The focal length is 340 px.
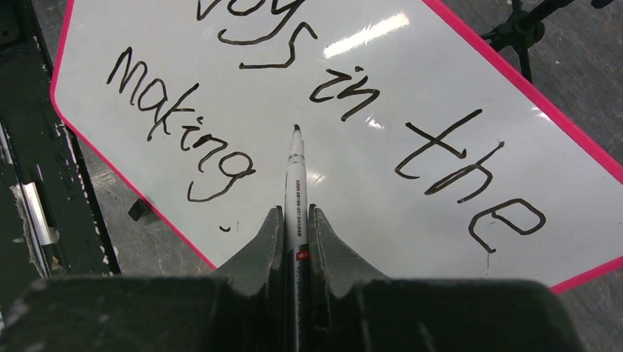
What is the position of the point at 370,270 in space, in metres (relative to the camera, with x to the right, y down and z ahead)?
(0.014, 0.023, 0.083)

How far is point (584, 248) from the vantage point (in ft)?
0.667

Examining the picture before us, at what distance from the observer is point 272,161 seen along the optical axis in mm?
265

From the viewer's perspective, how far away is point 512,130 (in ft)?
0.640

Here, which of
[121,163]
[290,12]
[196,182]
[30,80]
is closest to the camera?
[290,12]

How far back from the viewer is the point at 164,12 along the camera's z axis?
0.251 meters

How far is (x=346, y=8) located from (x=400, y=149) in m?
0.093

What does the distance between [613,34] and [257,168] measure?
49.9 centimetres

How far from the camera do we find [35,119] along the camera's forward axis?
1.195 feet

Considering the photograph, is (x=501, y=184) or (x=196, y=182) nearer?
(x=501, y=184)

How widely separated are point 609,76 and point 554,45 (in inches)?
3.15

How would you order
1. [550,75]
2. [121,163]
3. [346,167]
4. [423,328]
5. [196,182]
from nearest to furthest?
[423,328], [346,167], [196,182], [121,163], [550,75]

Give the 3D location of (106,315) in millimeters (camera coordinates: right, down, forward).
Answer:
(-20, 14, 32)

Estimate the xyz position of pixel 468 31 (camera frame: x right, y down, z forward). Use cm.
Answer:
(8.5, -7.8, 18.5)

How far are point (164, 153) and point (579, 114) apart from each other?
0.489 meters

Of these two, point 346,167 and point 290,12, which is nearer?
point 290,12

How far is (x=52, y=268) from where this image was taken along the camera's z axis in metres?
0.349

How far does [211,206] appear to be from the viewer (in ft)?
1.016

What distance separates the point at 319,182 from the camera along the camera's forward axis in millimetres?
255

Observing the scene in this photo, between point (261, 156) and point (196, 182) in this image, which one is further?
point (196, 182)

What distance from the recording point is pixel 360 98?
221 mm

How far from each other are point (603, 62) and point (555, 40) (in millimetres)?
69

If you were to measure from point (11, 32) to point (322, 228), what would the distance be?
0.455m
